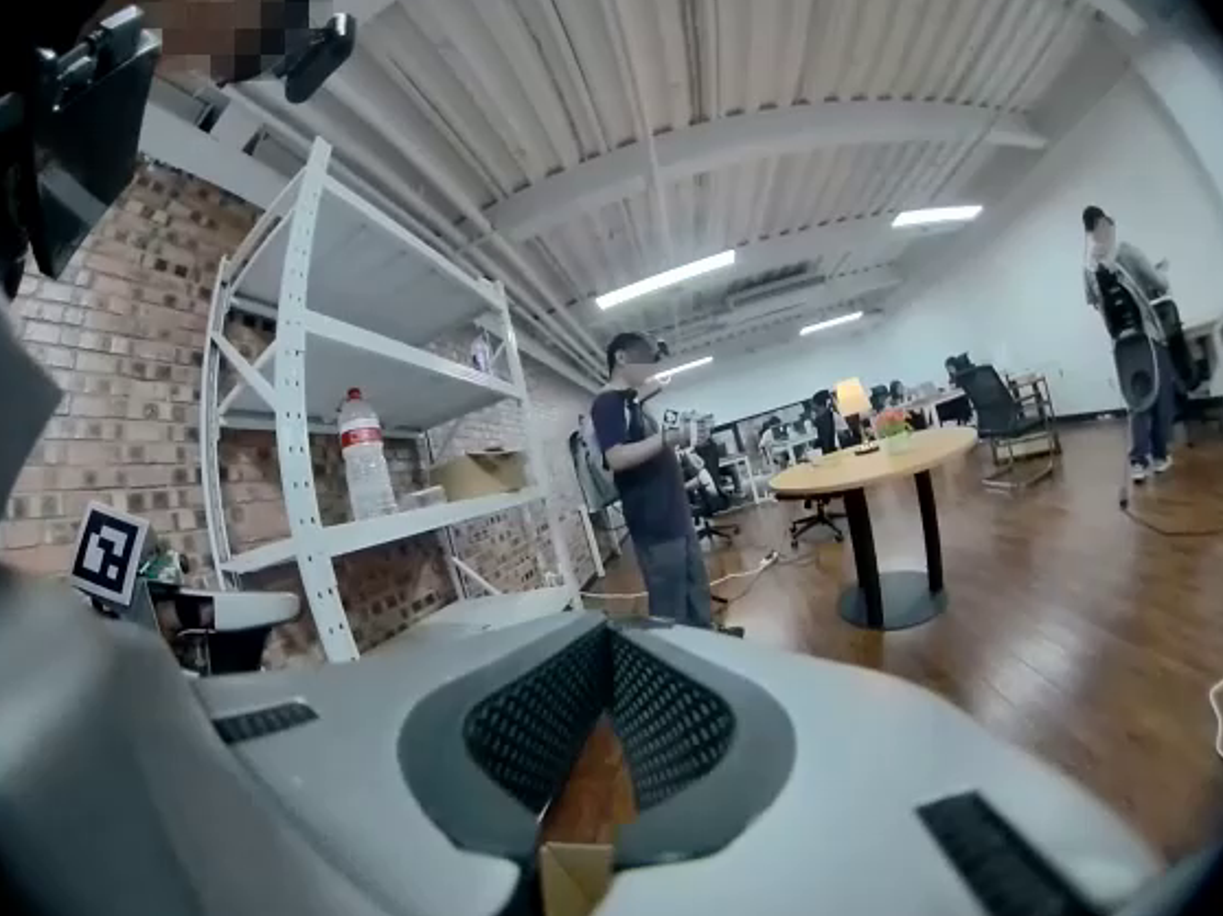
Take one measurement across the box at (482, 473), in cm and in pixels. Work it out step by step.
Actual size ~ 29.4 cm
Edges: (433, 482), (524, 466)
Size in the image = sqrt((524 - 433)**2 + (482 - 466)**2) = 92 px
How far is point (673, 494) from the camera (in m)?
1.248
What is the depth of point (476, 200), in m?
1.855
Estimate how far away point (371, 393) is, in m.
0.888
